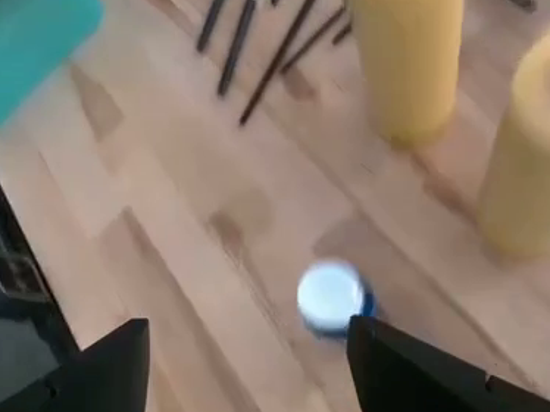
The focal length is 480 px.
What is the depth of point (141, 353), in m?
0.094
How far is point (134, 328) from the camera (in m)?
0.098
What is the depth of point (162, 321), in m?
0.348
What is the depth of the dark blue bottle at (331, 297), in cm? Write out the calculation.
Physical span: about 3.1 cm
Opposite edges: (303, 320), (360, 276)
Span in pixels = sqrt((360 - 303)^2 + (320 - 276)^2) = 72 px
Depth = focal length * physical span / span in pixels = 480 * 3.1 / 72 = 20.7 cm
